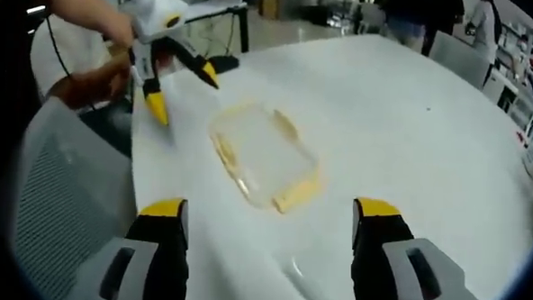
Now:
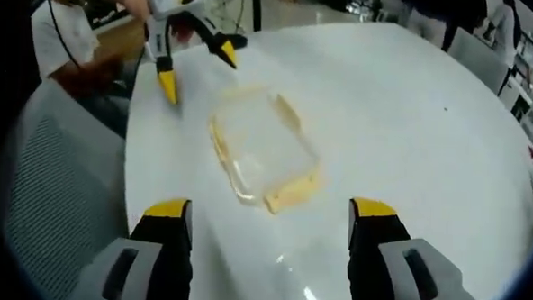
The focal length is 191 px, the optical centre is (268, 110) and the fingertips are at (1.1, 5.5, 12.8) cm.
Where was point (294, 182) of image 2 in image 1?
[298, 184]
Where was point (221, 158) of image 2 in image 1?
[227, 167]
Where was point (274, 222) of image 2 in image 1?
[282, 221]
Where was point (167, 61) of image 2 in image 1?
[154, 83]
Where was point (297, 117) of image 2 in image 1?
[294, 128]
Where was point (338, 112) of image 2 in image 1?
[329, 121]
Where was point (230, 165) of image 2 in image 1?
[238, 173]
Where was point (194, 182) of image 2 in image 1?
[204, 190]
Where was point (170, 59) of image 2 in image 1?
[157, 81]
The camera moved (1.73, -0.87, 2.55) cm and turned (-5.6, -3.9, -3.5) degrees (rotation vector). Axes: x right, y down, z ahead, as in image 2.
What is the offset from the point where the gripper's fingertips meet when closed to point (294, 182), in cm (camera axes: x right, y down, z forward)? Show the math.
Match in image 1: (298, 184)
Lens distortion: small
Without the rotation = (298, 184) rotated by (5.6, 3.9, 3.5) degrees = (306, 166)
Disparity in y = 166 - 182 = -16 px
Pixels from centre = 166 - 110 = 56 px
Depth = (focal length · move down - pixels from centre · move ahead) / disparity = (191 · (-0.87) - 56 · 2.55) / (-16) = (-166.17 - 142.8) / (-16) = -308.97 / (-16) = 19.3 cm
Right of the camera ≈ 2.8 cm
Down from the camera ≈ 7.8 cm
Offset = (right, down, depth) - fingertips = (2.8, 7.8, 19.3) - (1.1, 5.5, 12.8) = (1.7, 2.3, 6.5) cm
Would the fingertips close on that exact spot? no
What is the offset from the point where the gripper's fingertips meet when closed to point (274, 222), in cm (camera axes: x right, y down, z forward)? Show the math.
Match in image 1: (282, 221)
Lens distortion: significant, but it mostly cancels in the depth
Without the rotation = (282, 221) rotated by (5.6, 3.9, 3.5) degrees = (288, 199)
Disparity in y = 199 - 222 = -23 px
Pixels from centre = 199 - 110 = 89 px
Depth = (focal length · move down - pixels from centre · move ahead) / disparity = (191 · (-0.87) - 89 · 2.55) / (-23) = (-166.17 - 226.95) / (-23) = -393.12 / (-23) = 17.1 cm
Right of the camera ≈ 0.6 cm
Down from the camera ≈ 11.5 cm
Offset = (right, down, depth) - fingertips = (0.6, 11.5, 17.1) - (1.1, 5.5, 12.8) = (-0.5, 6.0, 4.3) cm
Would the fingertips close on that exact spot? no
